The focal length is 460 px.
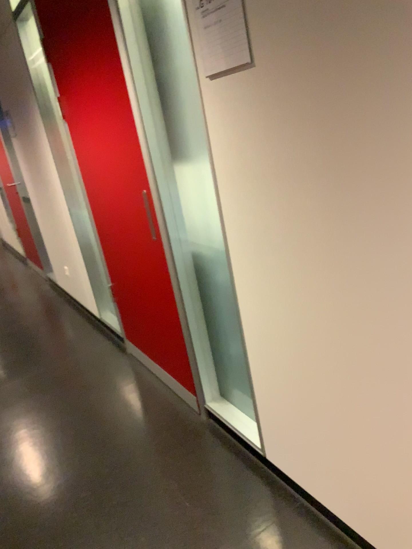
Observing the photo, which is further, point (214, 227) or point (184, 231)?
point (184, 231)

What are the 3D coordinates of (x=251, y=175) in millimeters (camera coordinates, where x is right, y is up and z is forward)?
(130, 262, 1298)

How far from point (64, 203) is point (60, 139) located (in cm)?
48

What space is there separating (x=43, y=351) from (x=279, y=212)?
2.61m

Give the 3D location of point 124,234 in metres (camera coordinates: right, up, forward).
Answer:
(-0.41, 0.18, 2.35)

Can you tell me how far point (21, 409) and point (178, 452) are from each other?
1099 millimetres

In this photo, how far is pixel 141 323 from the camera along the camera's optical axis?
8.50 feet

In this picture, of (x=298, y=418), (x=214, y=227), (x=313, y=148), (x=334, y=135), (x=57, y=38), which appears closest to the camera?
(x=334, y=135)

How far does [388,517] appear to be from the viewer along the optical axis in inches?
49.8

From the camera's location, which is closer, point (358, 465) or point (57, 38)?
point (358, 465)

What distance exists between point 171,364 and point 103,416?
459mm

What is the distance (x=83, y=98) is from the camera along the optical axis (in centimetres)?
223

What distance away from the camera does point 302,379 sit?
1.41 meters

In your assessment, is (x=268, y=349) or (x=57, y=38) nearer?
(x=268, y=349)

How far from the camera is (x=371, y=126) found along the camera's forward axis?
0.92 meters

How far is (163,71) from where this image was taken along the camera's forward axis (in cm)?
172

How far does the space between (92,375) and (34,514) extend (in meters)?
1.05

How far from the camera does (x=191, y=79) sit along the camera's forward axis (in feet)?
5.23

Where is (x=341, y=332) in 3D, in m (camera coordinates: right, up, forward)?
(0.35, -0.17, 1.19)

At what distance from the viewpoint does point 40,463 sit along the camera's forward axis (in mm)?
2172

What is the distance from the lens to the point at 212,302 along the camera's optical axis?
199cm

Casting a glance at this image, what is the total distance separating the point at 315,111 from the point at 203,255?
961mm

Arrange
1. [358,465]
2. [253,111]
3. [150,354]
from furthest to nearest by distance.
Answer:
[150,354] → [358,465] → [253,111]
